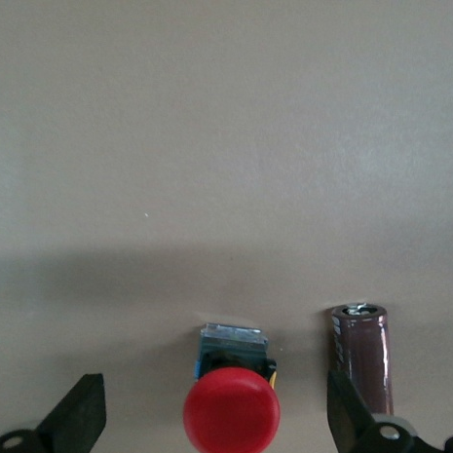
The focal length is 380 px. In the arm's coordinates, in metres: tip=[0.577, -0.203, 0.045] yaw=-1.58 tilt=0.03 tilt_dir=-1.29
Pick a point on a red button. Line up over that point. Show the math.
Red button: at (230, 413)
Spot straight below the gripper: (218, 380)
Error right in the picture ~ 0.005 m
Error up in the picture ~ -0.009 m
Picture right, in the arm's axes = (cos(yaw), sin(yaw)) = (cos(-1.58), sin(-1.58)) = (-0.009, -1.000)
Picture up, in the arm's axes = (-sin(yaw), cos(yaw)) = (1.000, -0.009)
Move = error right * picture right + error up * picture up = 0.005 * (-0.009, -1.000) + (-0.009) * (1.000, -0.009) = (-0.009, -0.005) m
Target = tip + move = (0.577, -0.203) + (-0.009, -0.005) = (0.568, -0.208) m
Length of the move = sqrt((-0.009)**2 + (-0.005)**2) = 0.010 m
Already lined up (within 0.02 m)? 0.010 < 0.02, so yes
